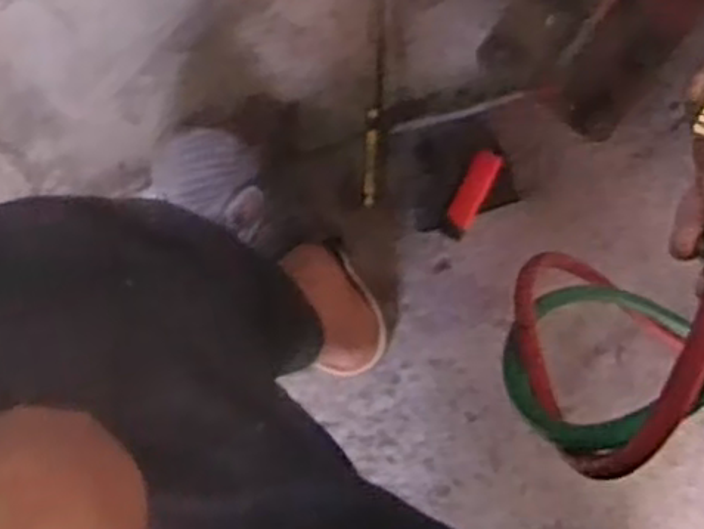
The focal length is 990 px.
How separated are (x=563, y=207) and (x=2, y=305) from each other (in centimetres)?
54.6

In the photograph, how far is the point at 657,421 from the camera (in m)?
0.38

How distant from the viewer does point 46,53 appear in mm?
859

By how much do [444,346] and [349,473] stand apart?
14.55 inches

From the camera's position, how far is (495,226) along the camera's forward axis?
0.87 meters

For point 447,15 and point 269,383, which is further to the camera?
point 447,15

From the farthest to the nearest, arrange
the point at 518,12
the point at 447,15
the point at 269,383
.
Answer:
the point at 447,15, the point at 518,12, the point at 269,383

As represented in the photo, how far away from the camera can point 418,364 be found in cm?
87.8

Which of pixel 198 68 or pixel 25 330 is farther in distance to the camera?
pixel 198 68

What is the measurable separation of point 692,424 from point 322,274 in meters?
0.35

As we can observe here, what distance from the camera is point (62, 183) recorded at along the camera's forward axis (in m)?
0.92

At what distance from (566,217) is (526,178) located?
0.160 feet

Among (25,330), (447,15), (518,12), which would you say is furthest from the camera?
(447,15)

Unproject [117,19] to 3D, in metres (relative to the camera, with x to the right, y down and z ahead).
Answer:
(-0.202, -0.211, 0.861)

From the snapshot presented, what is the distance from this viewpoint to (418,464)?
2.926ft

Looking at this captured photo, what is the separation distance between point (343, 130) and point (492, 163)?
0.483ft

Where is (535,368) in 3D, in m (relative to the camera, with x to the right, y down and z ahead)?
(0.102, 0.058, 0.547)

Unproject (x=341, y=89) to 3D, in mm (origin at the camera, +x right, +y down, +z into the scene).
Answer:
(-9, -155, 878)

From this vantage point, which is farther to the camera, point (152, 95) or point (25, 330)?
point (152, 95)

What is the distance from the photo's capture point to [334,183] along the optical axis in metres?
0.88

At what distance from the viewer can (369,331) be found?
0.84 metres

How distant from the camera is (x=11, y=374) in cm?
41.4

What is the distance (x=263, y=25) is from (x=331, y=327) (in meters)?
0.28
